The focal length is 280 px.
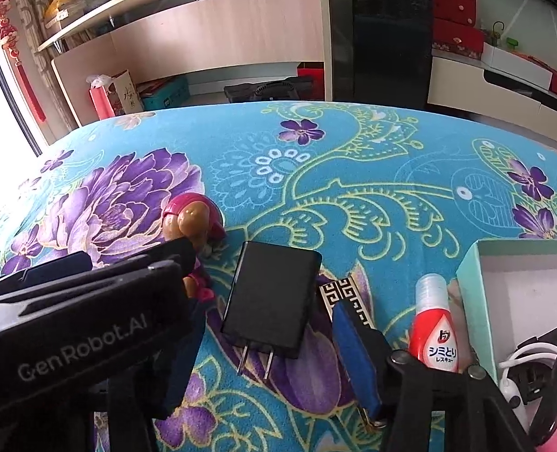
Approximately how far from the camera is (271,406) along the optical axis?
11.0cm

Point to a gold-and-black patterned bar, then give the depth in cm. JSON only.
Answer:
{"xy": [339, 290], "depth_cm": 13.7}

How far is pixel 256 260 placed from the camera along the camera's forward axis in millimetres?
135

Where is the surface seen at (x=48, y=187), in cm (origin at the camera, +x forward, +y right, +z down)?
(26.5, -30.2, -5.4)

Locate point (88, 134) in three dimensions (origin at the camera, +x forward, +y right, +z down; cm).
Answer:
(34.8, -30.6, -15.3)

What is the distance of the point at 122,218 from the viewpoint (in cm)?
20.6

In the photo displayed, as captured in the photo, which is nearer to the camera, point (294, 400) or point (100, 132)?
point (294, 400)

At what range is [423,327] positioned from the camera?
0.372 ft

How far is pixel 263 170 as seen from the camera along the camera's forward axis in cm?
22.1

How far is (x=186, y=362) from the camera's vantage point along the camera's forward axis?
81mm

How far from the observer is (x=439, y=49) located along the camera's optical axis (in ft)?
2.971

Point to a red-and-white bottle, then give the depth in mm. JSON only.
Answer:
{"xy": [433, 334], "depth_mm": 108}

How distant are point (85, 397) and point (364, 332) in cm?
9.4

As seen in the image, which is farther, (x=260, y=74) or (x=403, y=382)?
(x=260, y=74)

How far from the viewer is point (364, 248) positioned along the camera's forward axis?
16.6 cm

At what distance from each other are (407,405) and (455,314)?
10.2 centimetres

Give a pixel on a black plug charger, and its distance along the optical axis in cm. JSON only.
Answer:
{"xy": [272, 302], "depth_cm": 12.2}

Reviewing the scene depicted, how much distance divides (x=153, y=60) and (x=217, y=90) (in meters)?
0.446

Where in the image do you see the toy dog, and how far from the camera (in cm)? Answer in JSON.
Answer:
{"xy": [196, 223], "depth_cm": 14.8}

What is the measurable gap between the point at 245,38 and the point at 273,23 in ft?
0.514

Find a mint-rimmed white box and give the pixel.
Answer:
(536, 249)

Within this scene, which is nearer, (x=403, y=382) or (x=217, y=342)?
(x=403, y=382)
